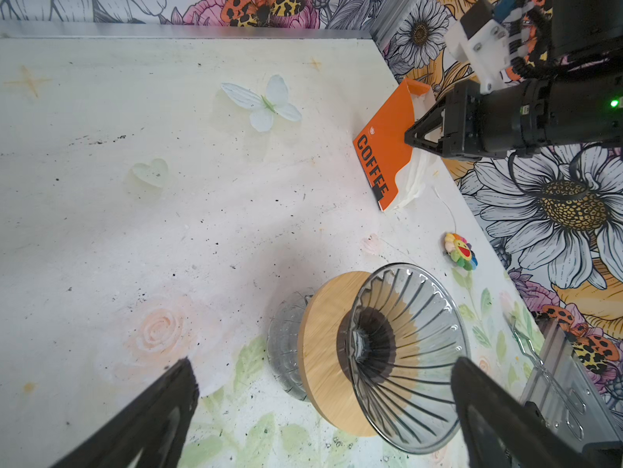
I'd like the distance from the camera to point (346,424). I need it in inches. The distance between the lens and point (346,424) is 7.9 inches.
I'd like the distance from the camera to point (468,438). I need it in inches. The distance between the lens and point (468,438) is 3.4 inches.
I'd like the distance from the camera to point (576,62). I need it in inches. The distance between the lens and point (576,62) is 7.7 inches.
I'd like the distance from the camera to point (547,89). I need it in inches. The distance between the lens and point (547,89) is 8.3 inches.
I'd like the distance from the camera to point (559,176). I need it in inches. The distance between the lens and point (559,176) is 18.2 inches.
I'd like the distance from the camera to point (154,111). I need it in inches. The distance between the lens and point (154,111) is 12.6 inches.
